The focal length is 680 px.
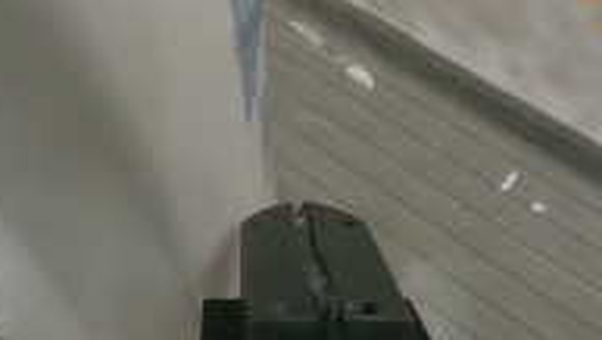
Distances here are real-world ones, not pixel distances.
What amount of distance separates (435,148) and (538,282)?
4.7 cm

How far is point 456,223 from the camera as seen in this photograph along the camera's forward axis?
0.612 ft

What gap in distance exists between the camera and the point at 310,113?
0.671 ft

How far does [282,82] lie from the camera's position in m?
0.211

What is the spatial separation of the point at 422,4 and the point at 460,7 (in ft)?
0.042

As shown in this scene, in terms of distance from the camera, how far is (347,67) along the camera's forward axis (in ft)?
0.701

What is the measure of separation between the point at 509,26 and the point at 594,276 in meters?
0.070

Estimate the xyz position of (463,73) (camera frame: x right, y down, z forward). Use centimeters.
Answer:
(4.8, -2.9, 21.2)

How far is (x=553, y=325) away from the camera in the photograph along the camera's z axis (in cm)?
17.2

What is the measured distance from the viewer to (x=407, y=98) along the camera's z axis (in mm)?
208

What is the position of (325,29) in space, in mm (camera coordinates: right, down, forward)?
(7, -44, 222)

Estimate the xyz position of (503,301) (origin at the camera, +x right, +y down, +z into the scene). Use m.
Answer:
(0.051, 0.034, 0.175)

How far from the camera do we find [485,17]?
0.644 feet

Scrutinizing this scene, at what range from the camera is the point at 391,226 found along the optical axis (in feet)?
0.609

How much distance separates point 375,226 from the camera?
18.6cm
